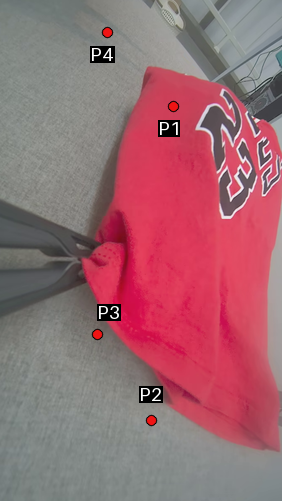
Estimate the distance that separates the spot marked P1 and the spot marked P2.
22.2cm
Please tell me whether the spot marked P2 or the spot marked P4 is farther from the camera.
The spot marked P4
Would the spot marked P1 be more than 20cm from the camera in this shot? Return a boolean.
False
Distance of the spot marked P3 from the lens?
11.8cm
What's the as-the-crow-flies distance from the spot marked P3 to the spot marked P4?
31.1cm
